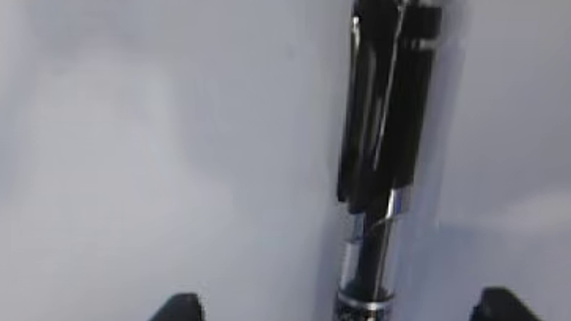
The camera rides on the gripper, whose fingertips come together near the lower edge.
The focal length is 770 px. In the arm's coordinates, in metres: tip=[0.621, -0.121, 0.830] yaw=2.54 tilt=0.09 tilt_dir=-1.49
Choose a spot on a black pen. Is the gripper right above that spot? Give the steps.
Black pen: pixel (378, 211)
Where the gripper would land: (339, 231)
Error right in the picture ≈ 0.007 m
Error up in the picture ≈ 0.005 m
Picture right, in the arm's axes = (cos(yaw), sin(yaw)) = (cos(2.54), sin(2.54)) = (-0.824, 0.566)
Picture up, in the arm's axes = (-sin(yaw), cos(yaw)) = (-0.566, -0.824)
Move = error right * picture right + error up * picture up = 0.007 * (-0.824, 0.566) + 0.005 * (-0.566, -0.824) = (-0.009, 0.000) m
Goal = tip + move = (0.621, -0.121) + (-0.009, 0.000) = (0.612, -0.121) m
Length of the move = sqrt((-0.009)^2 + 0.000^2) = 0.009 m
Lined up (within 0.02 m)? 0.009 < 0.02, so yes
